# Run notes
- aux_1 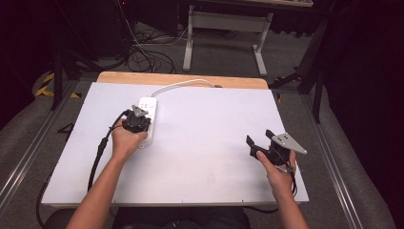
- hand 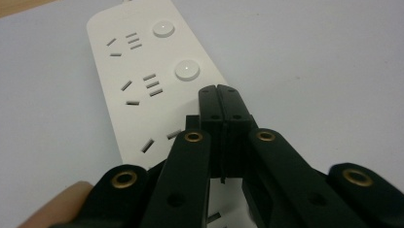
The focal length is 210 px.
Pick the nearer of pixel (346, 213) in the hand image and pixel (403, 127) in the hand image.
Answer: pixel (346, 213) in the hand image
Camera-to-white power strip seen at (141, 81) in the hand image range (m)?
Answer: roughly 0.129 metres
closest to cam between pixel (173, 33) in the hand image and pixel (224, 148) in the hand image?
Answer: pixel (224, 148) in the hand image
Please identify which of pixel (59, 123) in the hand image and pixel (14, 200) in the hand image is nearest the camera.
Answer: pixel (14, 200) in the hand image
